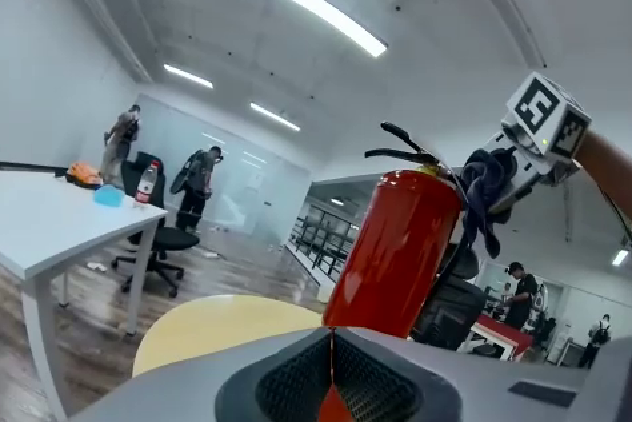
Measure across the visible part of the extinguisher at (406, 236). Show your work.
Physical size ≈ 11.9 cm
Edges: (362, 225), (446, 247)
Size in pixels = √((446 - 362)² + (247 - 225)²) = 87 px
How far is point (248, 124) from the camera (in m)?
4.926
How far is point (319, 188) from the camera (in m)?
5.942
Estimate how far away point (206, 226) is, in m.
4.235
